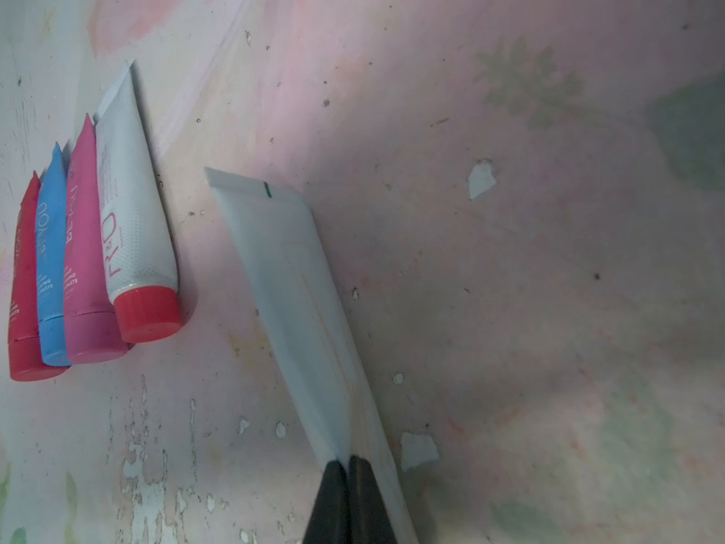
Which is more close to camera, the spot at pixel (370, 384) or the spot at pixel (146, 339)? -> the spot at pixel (370, 384)
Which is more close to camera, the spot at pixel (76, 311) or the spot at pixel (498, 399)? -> the spot at pixel (498, 399)
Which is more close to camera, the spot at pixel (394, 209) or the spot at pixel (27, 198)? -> the spot at pixel (394, 209)
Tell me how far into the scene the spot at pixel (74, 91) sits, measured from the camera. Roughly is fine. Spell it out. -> twenty-two centimetres
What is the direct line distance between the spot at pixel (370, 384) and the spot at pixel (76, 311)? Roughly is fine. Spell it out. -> seventeen centimetres
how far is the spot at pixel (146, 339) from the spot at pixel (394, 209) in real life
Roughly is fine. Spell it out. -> fourteen centimetres
